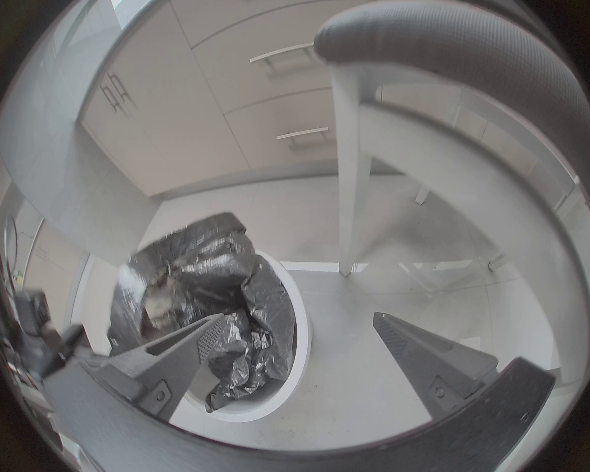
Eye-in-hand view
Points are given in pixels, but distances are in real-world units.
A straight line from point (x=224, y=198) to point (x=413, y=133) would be 30.4 inches long.
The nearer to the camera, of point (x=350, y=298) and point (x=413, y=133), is point (x=413, y=133).
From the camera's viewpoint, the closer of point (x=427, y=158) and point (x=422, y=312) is point (x=427, y=158).
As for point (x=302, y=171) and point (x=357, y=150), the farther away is point (x=302, y=171).
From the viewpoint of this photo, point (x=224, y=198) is 28.1 inches away.
